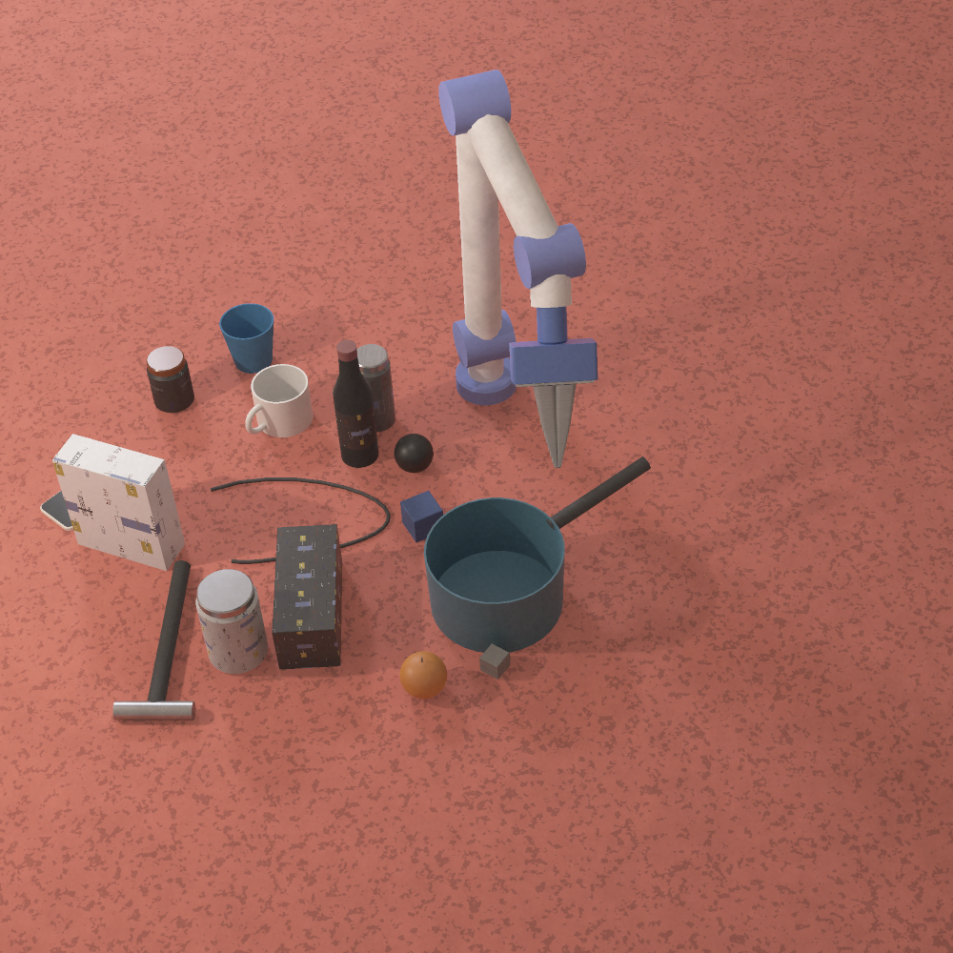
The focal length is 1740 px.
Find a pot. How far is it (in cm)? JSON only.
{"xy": [504, 567], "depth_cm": 257.9}
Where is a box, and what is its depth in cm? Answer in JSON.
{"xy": [119, 501], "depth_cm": 252.2}
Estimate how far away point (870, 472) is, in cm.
268.9
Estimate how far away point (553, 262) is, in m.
2.436
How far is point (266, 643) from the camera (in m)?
2.474
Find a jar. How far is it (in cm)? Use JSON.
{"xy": [378, 383], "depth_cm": 270.8}
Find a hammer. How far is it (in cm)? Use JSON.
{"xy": [163, 662], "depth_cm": 245.4}
